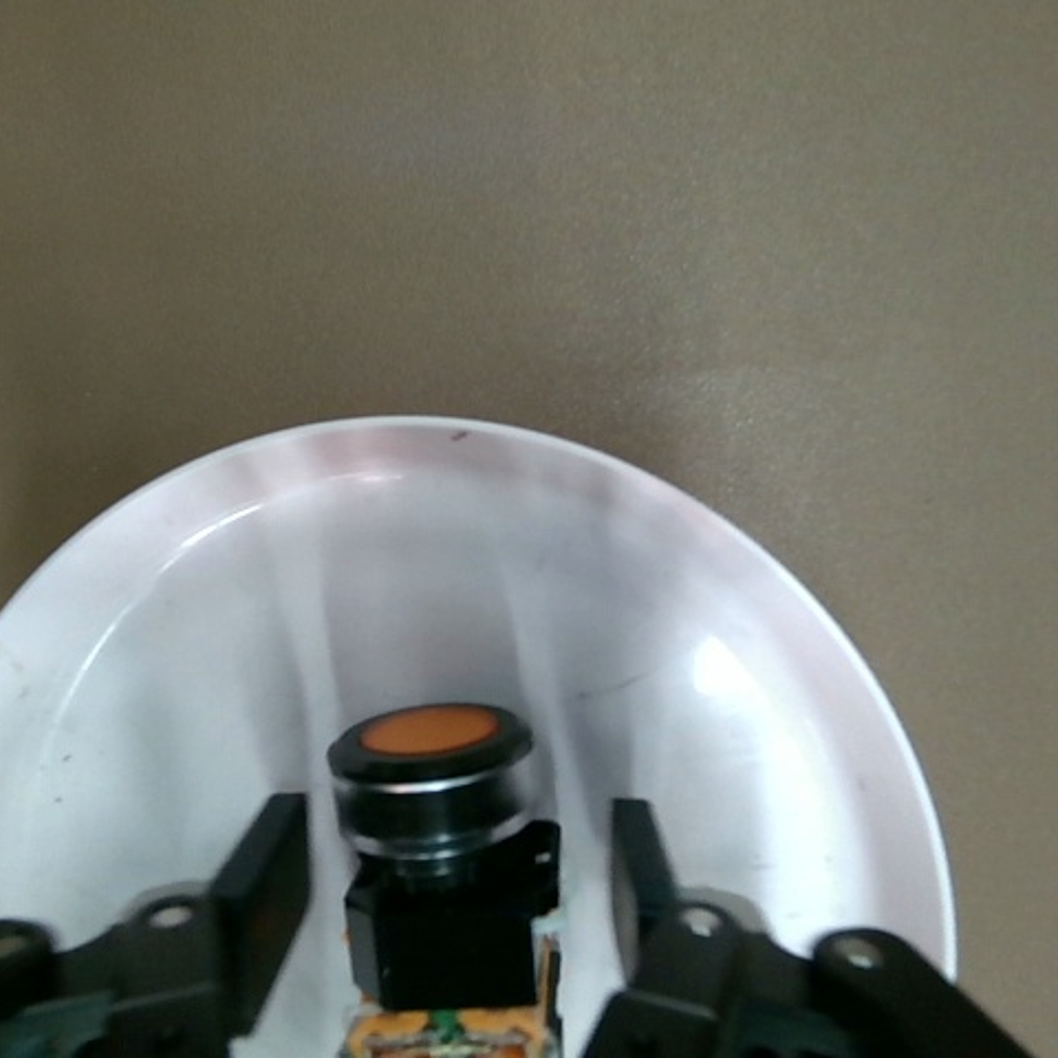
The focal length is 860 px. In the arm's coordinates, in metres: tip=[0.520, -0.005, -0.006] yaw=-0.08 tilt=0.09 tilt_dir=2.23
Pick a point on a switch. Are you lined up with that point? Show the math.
Switch: pixel (452, 884)
Going straight down, the gripper lands at: (465, 843)
Gap right in the picture ≈ 0.002 m
Gap up in the picture ≈ 0.005 m (as if seen from straight overhead; perspective puts the point's pixel below the landing spot)
Picture right, in the arm's axes = (cos(yaw), sin(yaw)) = (cos(-0.08), sin(-0.08)) = (0.997, -0.080)
Picture up, in the arm's axes = (-sin(yaw), cos(yaw)) = (0.080, 0.997)
Move = gap right × picture right + gap up × picture up = 0.002 × (0.997, -0.080) + 0.005 × (0.080, 0.997) = (0.002, 0.005) m
Target = tip + move = (0.520, -0.005) + (0.002, 0.005) = (0.522, 0.000) m
Length of the move = √(0.002² + 0.005²) = 0.005 m
Lined up (within 0.02 m)? 0.005 < 0.02, so yes
